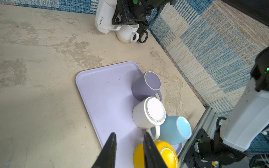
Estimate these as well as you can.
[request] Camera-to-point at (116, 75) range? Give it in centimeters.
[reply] Roughly 39.9cm from the viewpoint.
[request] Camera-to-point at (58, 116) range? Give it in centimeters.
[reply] Roughly 25.5cm from the viewpoint.
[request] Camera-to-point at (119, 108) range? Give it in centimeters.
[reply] Roughly 34.2cm from the viewpoint.
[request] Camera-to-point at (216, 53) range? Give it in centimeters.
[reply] Roughly 54.0cm from the viewpoint.
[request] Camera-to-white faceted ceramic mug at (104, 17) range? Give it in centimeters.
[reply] Roughly 34.4cm from the viewpoint.
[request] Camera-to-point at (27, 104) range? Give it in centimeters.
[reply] Roughly 23.5cm from the viewpoint.
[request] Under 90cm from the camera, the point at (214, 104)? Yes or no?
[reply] Yes.
